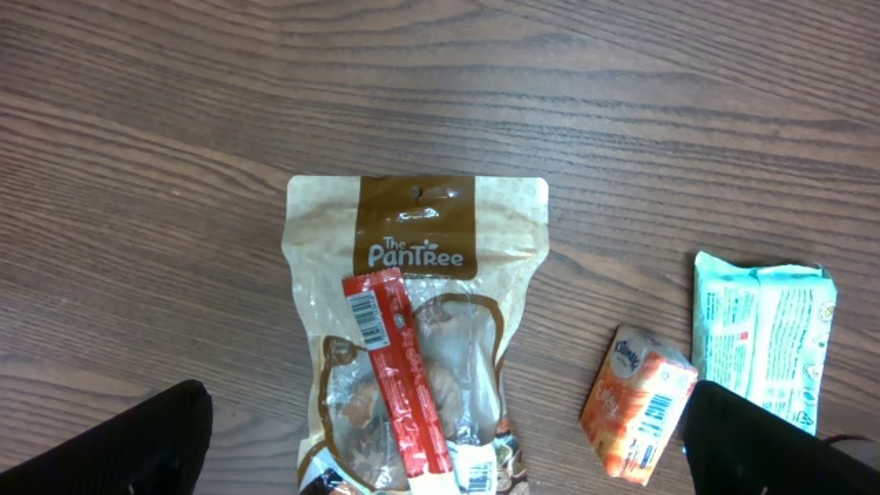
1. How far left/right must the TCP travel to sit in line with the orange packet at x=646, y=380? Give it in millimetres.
right: 112 mm
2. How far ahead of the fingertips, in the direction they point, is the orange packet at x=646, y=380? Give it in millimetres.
approx. 114 mm
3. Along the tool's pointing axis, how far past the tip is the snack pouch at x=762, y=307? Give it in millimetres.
approx. 147 mm
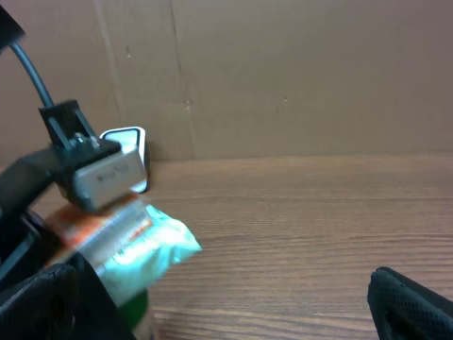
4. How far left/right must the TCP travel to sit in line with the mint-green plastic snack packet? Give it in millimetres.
left: 37 mm
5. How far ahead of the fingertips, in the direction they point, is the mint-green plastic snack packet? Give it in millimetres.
approx. 81 mm
